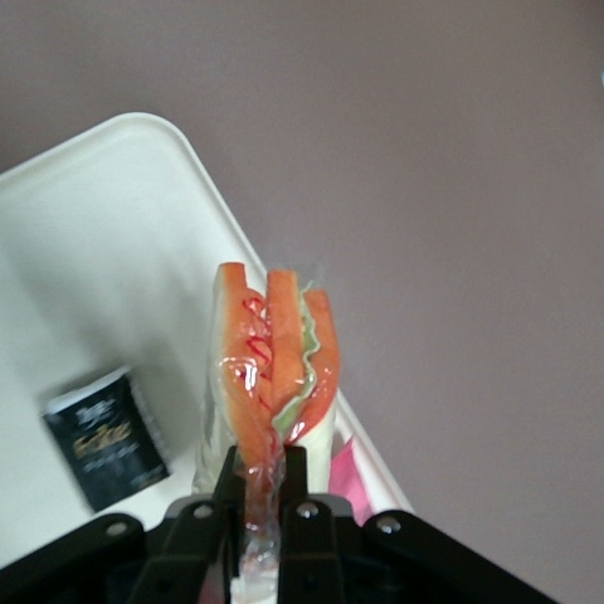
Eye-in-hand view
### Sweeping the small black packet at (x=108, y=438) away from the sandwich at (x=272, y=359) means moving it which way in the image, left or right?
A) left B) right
A

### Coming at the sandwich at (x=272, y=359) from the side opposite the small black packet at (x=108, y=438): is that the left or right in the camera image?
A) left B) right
B

